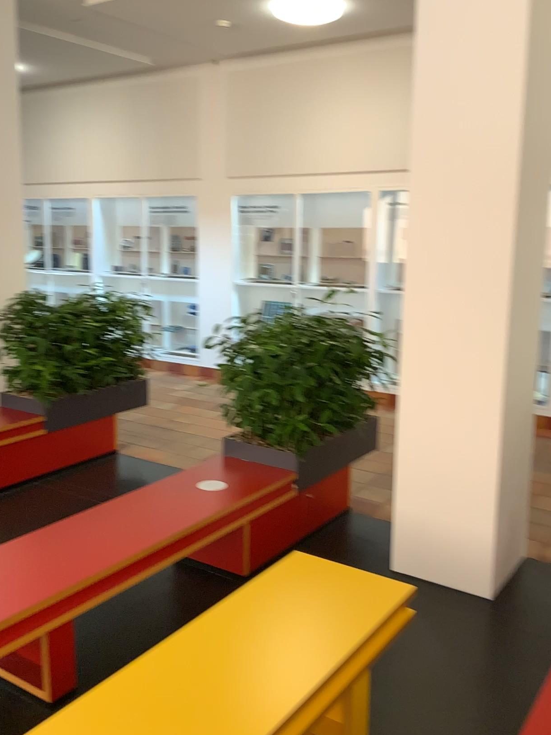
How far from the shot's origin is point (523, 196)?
10.4ft

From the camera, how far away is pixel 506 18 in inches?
118

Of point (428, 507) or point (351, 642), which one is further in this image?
point (428, 507)

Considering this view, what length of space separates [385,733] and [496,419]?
4.76 feet

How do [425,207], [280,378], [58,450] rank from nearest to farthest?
[425,207], [280,378], [58,450]

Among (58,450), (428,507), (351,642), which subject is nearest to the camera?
(351,642)

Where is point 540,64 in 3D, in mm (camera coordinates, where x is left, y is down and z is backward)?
(-1171, -1335, -3137)

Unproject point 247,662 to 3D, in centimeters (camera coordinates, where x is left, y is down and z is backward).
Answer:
(8, 85, -211)

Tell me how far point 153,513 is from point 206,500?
0.28m

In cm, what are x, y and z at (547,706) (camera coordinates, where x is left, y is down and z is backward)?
(-73, 91, -196)

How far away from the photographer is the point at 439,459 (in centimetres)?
346

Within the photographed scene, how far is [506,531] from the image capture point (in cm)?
360

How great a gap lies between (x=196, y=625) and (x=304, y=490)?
1701 mm

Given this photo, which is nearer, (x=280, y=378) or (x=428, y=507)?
(x=428, y=507)

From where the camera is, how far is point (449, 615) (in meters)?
3.29

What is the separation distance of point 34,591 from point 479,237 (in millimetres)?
2318

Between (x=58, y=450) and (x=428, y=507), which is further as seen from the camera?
(x=58, y=450)

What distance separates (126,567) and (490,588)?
174 centimetres

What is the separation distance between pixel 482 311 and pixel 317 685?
1866 mm

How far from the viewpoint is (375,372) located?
4.39 meters

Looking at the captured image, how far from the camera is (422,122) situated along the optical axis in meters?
3.25

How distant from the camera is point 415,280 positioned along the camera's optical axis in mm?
3381

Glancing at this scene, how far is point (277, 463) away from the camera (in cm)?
393
